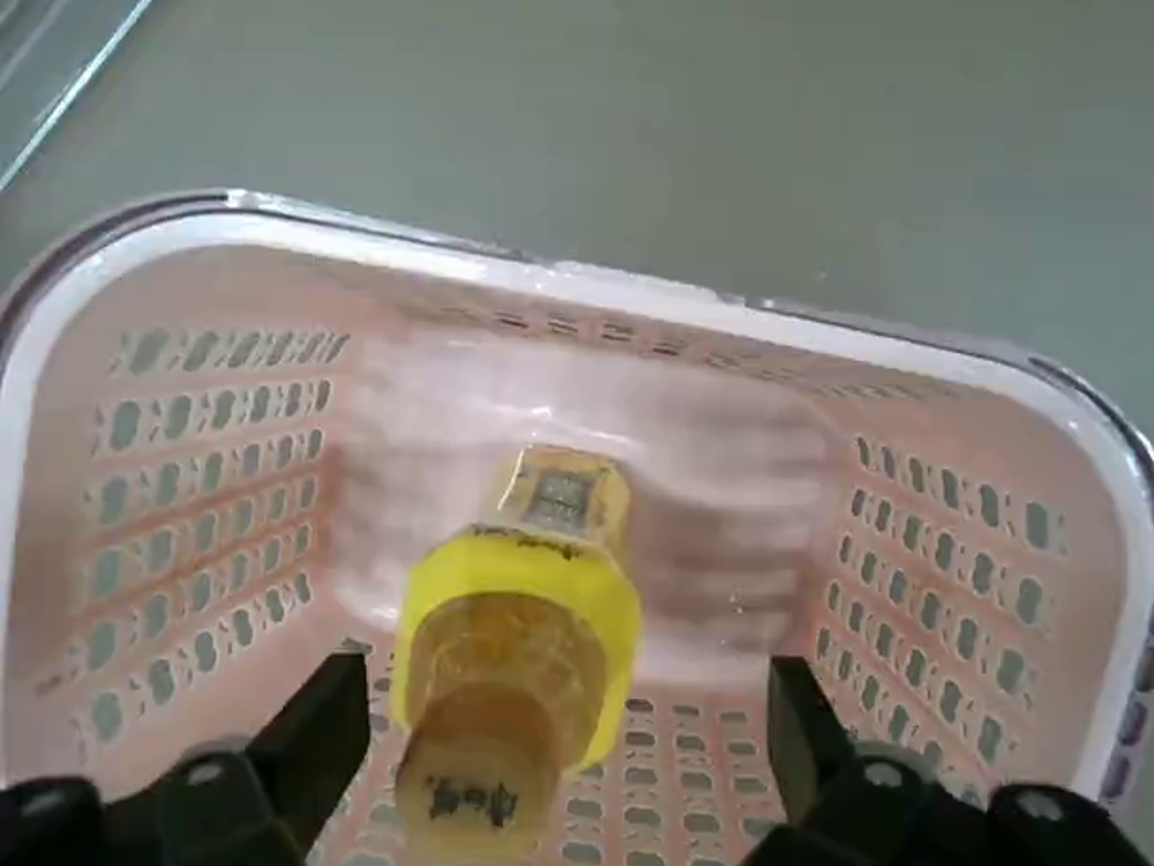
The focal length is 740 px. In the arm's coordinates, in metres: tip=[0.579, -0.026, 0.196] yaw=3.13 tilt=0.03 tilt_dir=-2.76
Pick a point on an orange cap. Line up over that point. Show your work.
Orange cap: pixel (498, 697)
Where the gripper would land: (572, 663)
Offset right in the image ~ -0.014 m
Offset up in the image ~ 0.000 m
Image right, in the arm's axes = (cos(yaw), sin(yaw)) = (cos(3.13), sin(3.13)) = (-1.000, 0.012)
Image up, in the arm's axes = (-sin(yaw), cos(yaw)) = (-0.012, -1.000)
Move = offset right * image right + offset up * image up = -0.014 * (-1.000, 0.012) + 0.000 * (-0.012, -1.000) = (0.014, 0.000) m
New position = tip + move = (0.579, -0.026) + (0.014, 0.000) = (0.593, -0.026) m
Distance to move = sqrt(0.014**2 + 0.000**2) = 0.014 m
Already lined up (within 0.02 m)? 0.014 < 0.02, so yes
